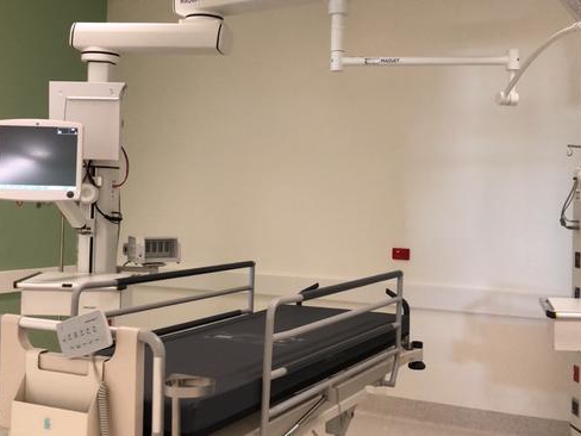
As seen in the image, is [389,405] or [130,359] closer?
[130,359]

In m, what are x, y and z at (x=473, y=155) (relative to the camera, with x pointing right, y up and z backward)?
(1.15, 0.39, -3.78)

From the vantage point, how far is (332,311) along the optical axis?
2.96 metres

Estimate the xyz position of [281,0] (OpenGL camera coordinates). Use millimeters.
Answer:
(-38, 953, -2690)

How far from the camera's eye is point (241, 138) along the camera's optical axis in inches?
179

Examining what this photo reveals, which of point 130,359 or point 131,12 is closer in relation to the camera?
point 130,359

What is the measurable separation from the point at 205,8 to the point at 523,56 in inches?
78.1

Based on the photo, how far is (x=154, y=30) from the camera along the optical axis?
9.77ft

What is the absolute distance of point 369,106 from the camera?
4078mm

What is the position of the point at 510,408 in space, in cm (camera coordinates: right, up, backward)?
(133, -115, -365)

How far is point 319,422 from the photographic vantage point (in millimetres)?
2117

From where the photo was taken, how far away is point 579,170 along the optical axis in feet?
9.48

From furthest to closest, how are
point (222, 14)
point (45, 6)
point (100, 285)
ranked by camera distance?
point (45, 6), point (222, 14), point (100, 285)

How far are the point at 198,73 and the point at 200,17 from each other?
6.04 feet

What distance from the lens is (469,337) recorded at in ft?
12.4

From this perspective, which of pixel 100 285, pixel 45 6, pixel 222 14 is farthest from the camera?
pixel 45 6

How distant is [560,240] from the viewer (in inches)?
140

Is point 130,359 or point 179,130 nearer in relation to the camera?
point 130,359

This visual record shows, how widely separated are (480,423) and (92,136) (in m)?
2.81

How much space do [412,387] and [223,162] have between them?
6.90ft

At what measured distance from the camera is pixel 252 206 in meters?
4.49

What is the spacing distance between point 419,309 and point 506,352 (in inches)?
23.1

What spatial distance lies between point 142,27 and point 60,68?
6.55ft
